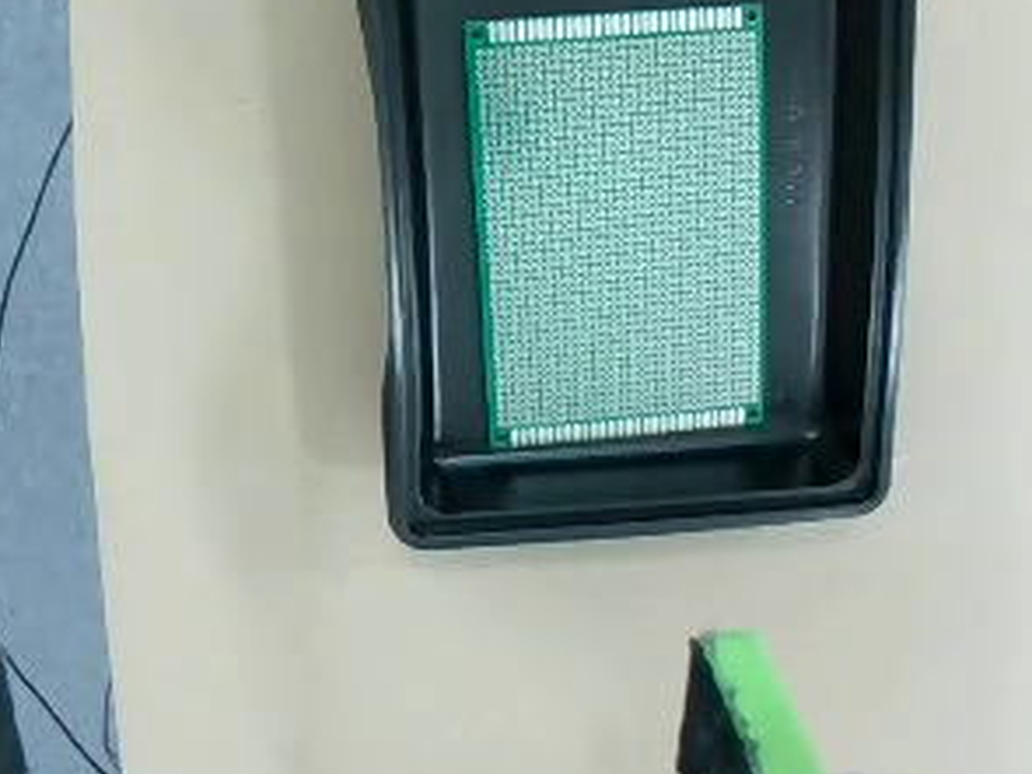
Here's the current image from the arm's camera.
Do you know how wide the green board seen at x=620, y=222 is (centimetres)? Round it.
Close to 8 centimetres.

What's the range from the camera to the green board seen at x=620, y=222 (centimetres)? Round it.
Around 33 centimetres.

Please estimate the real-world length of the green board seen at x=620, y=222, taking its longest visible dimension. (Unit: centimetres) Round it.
I'd guess 12 centimetres.

